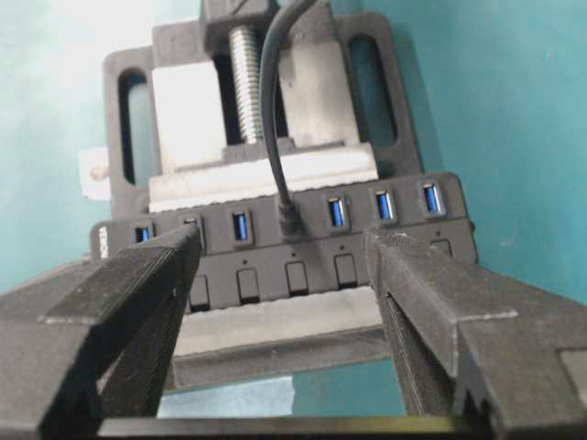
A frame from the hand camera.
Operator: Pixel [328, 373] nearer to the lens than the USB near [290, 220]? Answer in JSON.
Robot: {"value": false}
